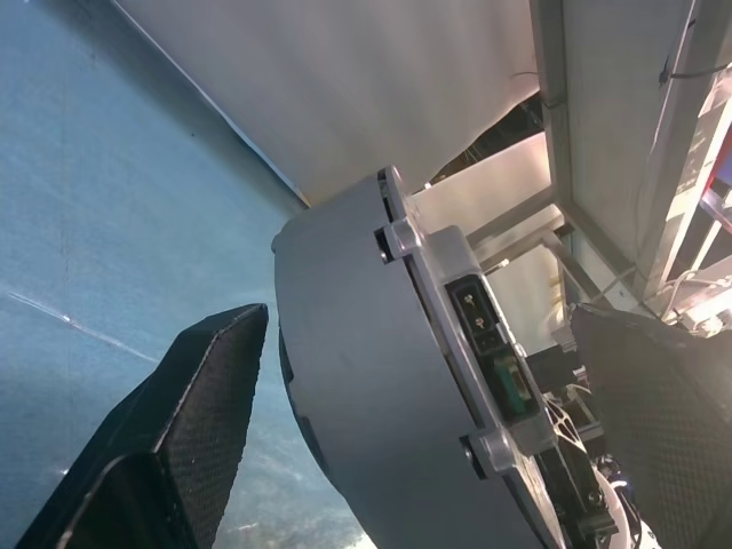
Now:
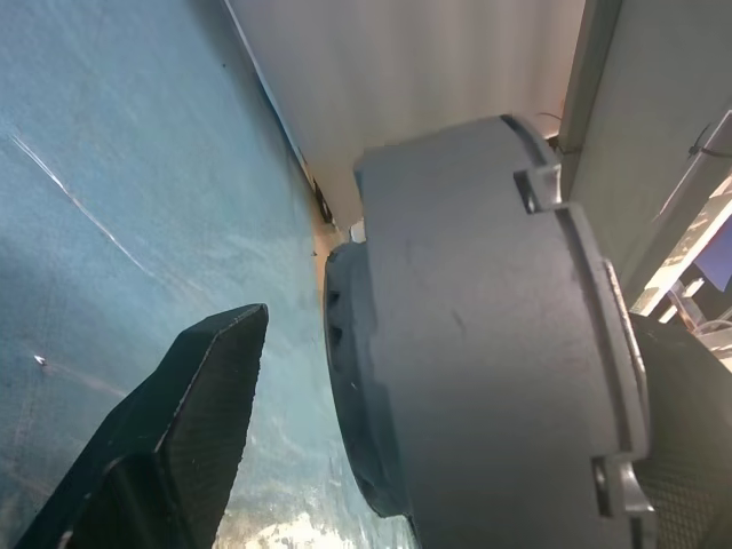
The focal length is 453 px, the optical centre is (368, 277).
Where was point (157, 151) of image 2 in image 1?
[144, 247]
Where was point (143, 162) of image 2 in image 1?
[133, 263]
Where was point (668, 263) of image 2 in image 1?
[682, 189]
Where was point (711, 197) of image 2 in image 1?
[700, 116]
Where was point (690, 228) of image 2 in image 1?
[690, 151]
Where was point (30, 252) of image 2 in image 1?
[45, 386]
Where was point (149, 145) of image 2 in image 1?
[135, 245]
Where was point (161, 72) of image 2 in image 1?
[133, 171]
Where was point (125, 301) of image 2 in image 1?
hidden
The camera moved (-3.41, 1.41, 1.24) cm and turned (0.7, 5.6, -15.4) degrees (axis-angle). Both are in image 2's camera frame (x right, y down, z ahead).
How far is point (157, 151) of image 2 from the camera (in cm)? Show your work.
Match in image 1: (144, 247)
Lens distortion: small
Without the rotation = (144, 247) rotated by (-0.7, -5.6, 15.4) degrees = (103, 183)
Parallax in x = 103 - 157 = -54 px
Pixels from centre = 103 - 368 = -265 px
Depth = (focal length · move right - pixels from centre · move ahead) / parallax = (453 · (-3.41) - (-265) · 1.24) / (-54) = (-1544.73 - (-328.6)) / (-54) = -1216.13 / (-54) = 22.5 cm
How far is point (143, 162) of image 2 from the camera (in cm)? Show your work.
Match in image 1: (133, 263)
Lens distortion: small
Without the rotation = (133, 263) rotated by (-0.7, -5.6, 15.4) degrees = (87, 196)
Parallax in x = 87 - 143 = -56 px
Pixels from centre = 87 - 368 = -281 px
Depth = (focal length · move right - pixels from centre · move ahead) / parallax = (453 · (-3.41) - (-281) · 1.24) / (-56) = (-1544.73 - (-348.44)) / (-56) = -1196.29 / (-56) = 21.4 cm
